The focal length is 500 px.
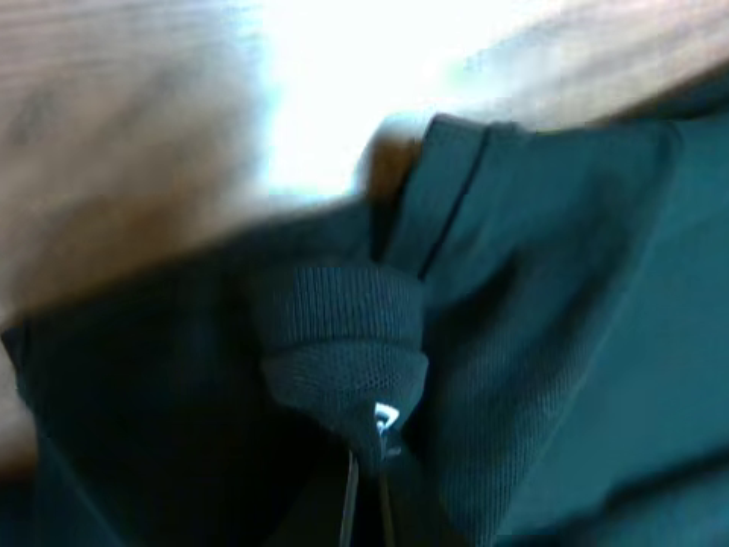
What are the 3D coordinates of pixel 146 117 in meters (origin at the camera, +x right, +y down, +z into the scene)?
(-0.062, -0.044, 0.140)

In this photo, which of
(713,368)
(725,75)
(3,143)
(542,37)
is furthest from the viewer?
(713,368)

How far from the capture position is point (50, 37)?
0.130m

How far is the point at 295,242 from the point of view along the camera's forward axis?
159 millimetres

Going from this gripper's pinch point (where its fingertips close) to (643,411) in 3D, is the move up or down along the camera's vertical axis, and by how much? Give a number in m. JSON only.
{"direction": "down", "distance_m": 0.024}

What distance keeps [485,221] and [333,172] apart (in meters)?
0.055

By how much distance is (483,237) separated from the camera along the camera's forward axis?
0.561ft

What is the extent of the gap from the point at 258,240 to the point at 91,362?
0.208 feet

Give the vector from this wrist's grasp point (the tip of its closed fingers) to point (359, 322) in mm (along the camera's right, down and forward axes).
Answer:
(-1, -24, 3)

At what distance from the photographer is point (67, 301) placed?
0.485 feet

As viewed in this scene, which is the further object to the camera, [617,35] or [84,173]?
[617,35]

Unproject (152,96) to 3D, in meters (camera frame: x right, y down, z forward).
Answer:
(-0.060, -0.050, 0.139)

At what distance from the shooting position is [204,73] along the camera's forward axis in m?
0.140

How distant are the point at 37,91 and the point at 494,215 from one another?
5.55 inches

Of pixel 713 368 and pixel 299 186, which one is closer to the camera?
pixel 299 186

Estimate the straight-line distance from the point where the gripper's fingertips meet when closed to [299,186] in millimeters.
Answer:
88

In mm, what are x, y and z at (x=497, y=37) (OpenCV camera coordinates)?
(42, -75, 156)

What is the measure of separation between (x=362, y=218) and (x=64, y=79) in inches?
3.64

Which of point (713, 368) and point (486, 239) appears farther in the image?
point (713, 368)

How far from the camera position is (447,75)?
0.156 meters

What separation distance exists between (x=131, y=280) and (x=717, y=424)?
0.798 feet

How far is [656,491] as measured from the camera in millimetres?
210

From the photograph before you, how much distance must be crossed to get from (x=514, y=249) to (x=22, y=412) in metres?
0.169

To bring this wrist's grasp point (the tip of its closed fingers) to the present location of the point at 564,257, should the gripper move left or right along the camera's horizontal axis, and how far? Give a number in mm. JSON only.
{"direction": "right", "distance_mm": 71}

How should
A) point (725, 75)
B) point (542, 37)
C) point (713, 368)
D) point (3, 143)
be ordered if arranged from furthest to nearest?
1. point (713, 368)
2. point (725, 75)
3. point (542, 37)
4. point (3, 143)

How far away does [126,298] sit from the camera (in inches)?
5.94

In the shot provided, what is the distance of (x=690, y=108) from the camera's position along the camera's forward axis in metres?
0.181
